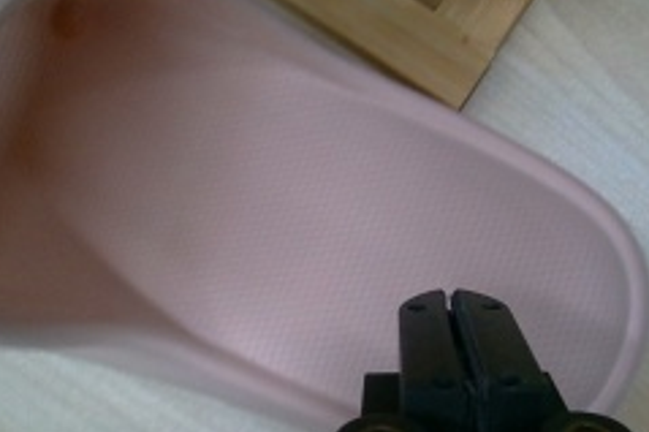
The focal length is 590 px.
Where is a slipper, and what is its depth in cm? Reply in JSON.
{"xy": [145, 191], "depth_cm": 16.3}
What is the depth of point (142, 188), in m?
0.16
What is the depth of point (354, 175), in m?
0.17
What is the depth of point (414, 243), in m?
0.17
